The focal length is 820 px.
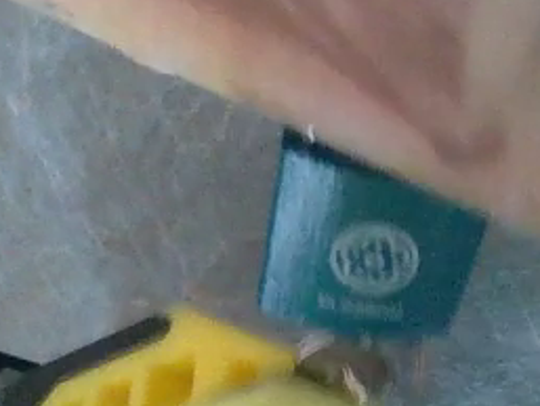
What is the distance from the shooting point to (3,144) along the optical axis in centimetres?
34.2

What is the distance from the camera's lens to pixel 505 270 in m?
0.157

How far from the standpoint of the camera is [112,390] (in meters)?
0.139

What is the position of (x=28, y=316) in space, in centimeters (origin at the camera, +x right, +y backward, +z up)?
(-11.7, -41.9, -5.6)

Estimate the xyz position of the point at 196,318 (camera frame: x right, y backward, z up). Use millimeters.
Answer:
(-12, -136, -19)

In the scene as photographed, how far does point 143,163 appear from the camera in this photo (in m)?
0.255

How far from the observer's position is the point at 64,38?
26.1 centimetres

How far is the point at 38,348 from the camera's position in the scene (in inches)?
16.96

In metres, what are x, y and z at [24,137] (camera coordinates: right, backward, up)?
(-0.091, -0.322, 0.024)

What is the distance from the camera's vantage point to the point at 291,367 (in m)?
0.113

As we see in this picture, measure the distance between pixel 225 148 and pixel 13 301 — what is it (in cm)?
24.8

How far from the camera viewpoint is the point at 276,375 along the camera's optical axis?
113 millimetres

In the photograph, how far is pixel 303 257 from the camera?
0.326 feet
